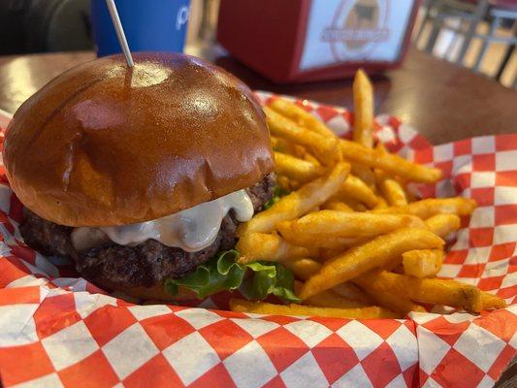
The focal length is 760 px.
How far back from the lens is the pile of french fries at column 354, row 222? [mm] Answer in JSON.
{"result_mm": 325}
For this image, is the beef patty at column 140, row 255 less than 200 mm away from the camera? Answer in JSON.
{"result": false}
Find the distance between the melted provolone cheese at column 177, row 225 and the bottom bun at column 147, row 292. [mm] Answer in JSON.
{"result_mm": 32}
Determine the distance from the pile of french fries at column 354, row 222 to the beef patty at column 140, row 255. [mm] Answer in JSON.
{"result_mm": 91}
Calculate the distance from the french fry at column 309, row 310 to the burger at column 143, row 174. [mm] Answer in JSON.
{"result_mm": 91}
